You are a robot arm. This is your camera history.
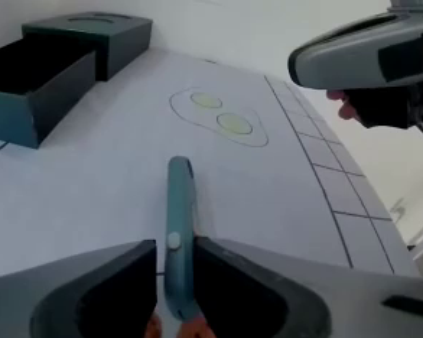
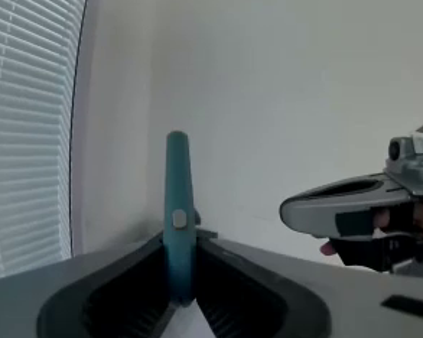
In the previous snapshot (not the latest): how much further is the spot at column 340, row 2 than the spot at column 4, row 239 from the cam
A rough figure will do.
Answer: About 11 inches further away.
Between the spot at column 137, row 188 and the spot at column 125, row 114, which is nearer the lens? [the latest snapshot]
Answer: Closer: the spot at column 125, row 114
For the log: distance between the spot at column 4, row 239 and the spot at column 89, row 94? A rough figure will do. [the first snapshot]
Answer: Best guess: 8 inches.
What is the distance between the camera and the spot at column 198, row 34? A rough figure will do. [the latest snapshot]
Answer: Somewhere near 24 inches.
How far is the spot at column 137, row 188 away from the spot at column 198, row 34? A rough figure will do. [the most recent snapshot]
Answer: Estimated: 21 inches.
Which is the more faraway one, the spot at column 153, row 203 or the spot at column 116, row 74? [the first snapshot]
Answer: The spot at column 116, row 74 lies farther out.
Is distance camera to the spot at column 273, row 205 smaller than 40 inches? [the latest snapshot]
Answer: Yes.
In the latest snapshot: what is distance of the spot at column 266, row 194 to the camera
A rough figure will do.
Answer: Roughly 23 inches.
